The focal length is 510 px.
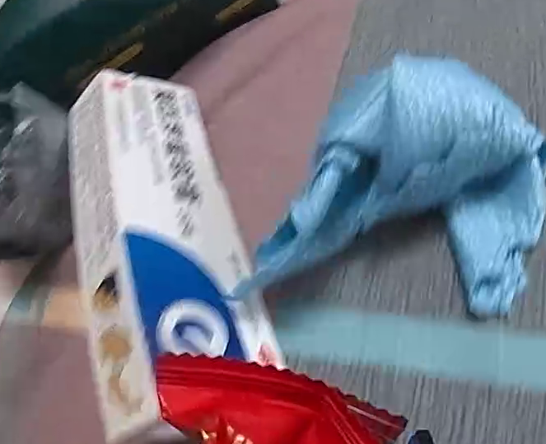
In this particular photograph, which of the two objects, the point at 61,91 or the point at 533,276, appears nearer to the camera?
the point at 533,276

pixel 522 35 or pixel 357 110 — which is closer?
pixel 357 110

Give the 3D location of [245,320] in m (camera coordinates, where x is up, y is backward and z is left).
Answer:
(-0.029, -0.149, 0.009)

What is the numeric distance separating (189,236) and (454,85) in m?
0.093

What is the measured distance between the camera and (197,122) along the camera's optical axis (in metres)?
0.198

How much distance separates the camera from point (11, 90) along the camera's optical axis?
0.185 m

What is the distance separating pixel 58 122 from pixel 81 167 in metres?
0.030

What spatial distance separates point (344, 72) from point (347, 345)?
0.354 ft

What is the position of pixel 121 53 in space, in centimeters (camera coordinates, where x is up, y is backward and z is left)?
(7.6, -20.9, 6.8)

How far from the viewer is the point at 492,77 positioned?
167mm

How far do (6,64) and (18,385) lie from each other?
0.450 feet

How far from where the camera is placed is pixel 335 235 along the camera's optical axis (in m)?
0.144

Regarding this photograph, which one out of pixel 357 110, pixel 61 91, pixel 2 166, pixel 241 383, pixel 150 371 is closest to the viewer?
pixel 241 383

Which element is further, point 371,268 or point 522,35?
point 522,35

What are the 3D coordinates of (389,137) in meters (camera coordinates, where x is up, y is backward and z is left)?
(0.025, -0.140, -0.032)

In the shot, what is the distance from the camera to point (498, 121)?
14.0 centimetres

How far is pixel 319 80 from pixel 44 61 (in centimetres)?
11.9

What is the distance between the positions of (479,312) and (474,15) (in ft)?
0.417

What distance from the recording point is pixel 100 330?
5.39 inches

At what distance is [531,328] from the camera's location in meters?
0.122

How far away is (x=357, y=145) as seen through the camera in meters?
0.140

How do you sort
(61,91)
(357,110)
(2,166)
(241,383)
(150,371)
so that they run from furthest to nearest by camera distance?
(61,91) → (2,166) → (357,110) → (150,371) → (241,383)

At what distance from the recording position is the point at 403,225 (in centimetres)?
15.3
